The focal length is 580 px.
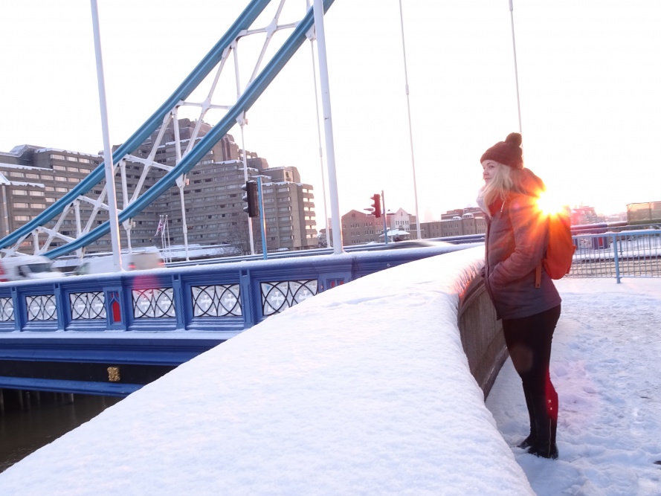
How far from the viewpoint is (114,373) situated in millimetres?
8597

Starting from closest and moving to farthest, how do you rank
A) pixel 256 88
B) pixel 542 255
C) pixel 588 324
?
1. pixel 542 255
2. pixel 588 324
3. pixel 256 88

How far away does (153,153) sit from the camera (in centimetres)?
2245

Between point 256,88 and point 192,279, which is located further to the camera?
point 256,88

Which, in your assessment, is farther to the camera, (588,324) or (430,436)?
(588,324)

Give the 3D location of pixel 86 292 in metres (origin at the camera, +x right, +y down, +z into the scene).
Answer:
(-3.79, 0.69, 9.08)

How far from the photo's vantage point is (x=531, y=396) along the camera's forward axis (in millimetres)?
2896

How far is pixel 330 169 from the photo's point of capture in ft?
27.5

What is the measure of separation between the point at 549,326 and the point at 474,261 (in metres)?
1.30

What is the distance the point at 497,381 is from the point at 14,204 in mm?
87611

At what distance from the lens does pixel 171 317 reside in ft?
26.9

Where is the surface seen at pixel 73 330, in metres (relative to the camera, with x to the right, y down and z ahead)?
(-4.05, 1.30, 9.20)

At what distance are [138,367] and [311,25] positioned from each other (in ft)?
46.2

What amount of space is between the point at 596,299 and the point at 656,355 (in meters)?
3.94

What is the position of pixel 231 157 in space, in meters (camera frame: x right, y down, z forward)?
(-13.26, -12.18, 77.91)

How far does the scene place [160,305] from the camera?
834 centimetres

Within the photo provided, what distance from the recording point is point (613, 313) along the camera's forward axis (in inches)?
294

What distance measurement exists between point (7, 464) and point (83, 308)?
7356 millimetres

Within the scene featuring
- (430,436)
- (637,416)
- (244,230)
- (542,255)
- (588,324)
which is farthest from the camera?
(244,230)

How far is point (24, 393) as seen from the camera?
18.5 metres

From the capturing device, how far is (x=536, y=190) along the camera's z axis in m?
2.77

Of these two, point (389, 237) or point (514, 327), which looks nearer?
point (514, 327)

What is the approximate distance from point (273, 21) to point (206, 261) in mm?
11821
